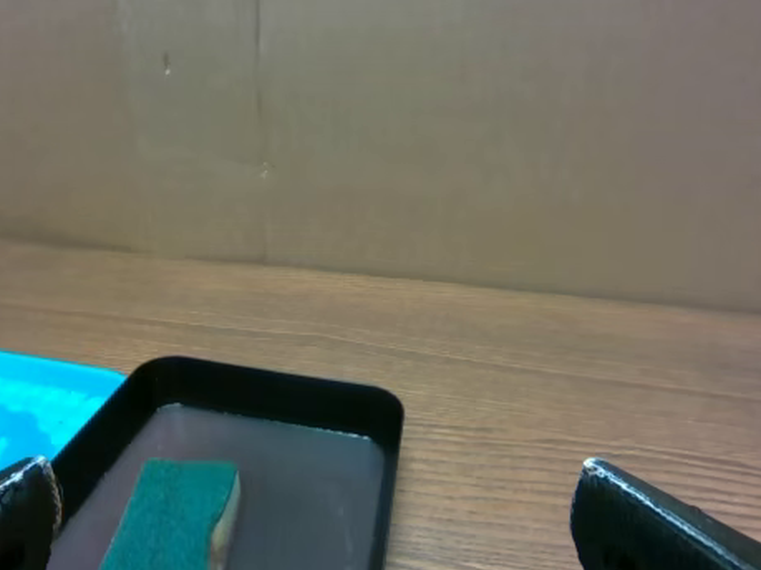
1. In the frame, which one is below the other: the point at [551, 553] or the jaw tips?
The point at [551, 553]
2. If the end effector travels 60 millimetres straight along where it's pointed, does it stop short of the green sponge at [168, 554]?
Yes
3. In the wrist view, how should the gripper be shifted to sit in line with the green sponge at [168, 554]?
Left by 69 millimetres, down by 148 millimetres
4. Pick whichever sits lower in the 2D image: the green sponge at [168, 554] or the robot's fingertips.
The green sponge at [168, 554]
